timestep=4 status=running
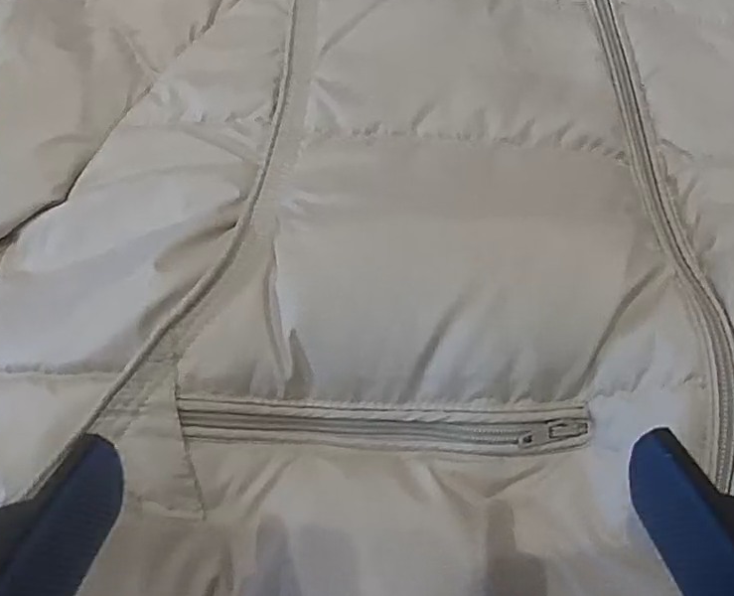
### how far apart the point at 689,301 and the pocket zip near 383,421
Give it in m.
Approx. 0.104 meters.

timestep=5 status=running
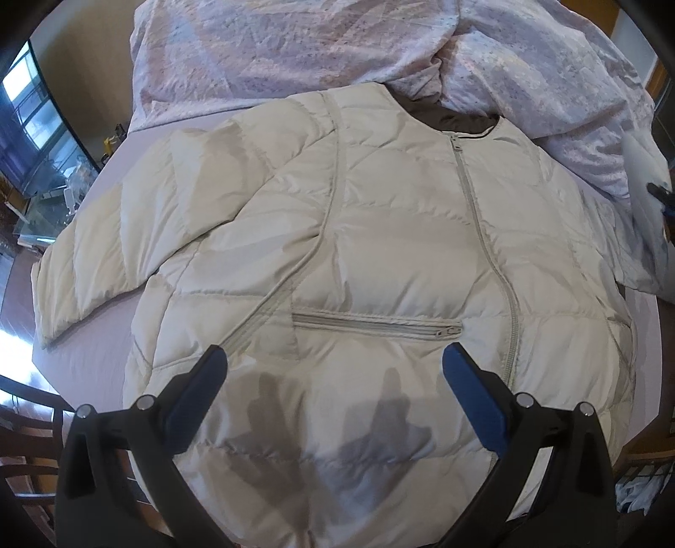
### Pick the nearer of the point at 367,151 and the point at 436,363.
The point at 436,363.

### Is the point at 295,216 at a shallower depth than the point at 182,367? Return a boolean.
False

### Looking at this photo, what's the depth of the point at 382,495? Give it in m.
Approx. 0.117 meters.

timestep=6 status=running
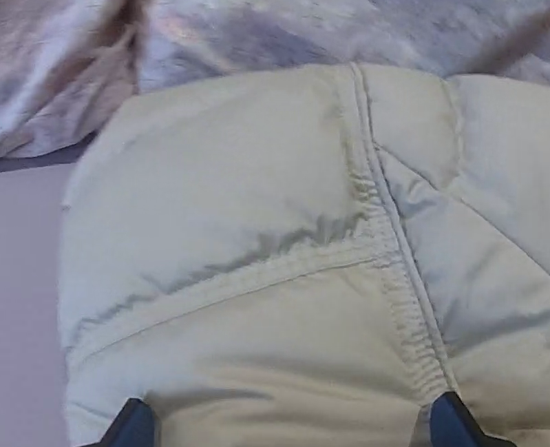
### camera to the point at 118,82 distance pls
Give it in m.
Approx. 0.309 meters.

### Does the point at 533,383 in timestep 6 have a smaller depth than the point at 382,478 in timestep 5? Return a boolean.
True

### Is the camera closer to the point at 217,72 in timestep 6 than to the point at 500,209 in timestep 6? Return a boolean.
False

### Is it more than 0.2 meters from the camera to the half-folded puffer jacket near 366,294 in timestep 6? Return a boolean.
False

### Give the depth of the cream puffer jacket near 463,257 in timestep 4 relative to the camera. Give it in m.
Approx. 0.181 meters.

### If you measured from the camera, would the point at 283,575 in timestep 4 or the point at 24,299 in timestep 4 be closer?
The point at 283,575 in timestep 4.

